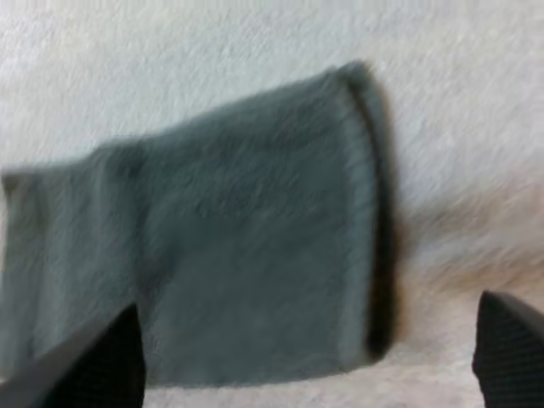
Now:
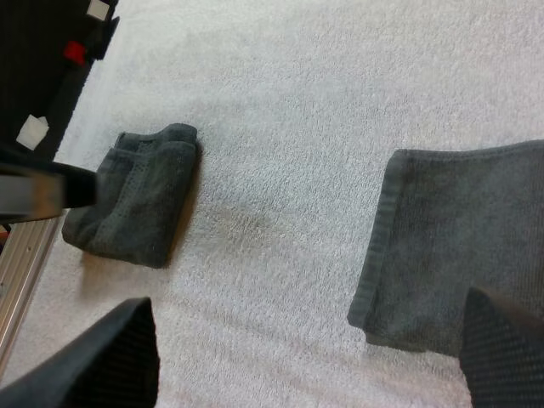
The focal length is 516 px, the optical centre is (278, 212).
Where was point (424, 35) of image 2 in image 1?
out of view
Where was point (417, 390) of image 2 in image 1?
out of view
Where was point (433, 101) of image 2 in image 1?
[187, 38]
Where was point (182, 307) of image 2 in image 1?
out of view
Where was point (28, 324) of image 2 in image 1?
out of view
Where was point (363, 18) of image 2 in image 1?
out of view
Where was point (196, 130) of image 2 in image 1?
out of view
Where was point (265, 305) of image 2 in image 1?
hidden
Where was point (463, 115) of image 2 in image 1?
[225, 49]
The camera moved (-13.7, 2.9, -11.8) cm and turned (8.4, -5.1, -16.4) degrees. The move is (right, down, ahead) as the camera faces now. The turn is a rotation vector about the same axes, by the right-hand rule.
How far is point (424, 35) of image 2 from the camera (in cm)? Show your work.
In image 1: out of view, so can't triangulate
Estimated depth ≈ 48.6 cm
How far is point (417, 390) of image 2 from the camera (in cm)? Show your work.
In image 1: out of view, so can't triangulate
Estimated depth ≈ 37.8 cm
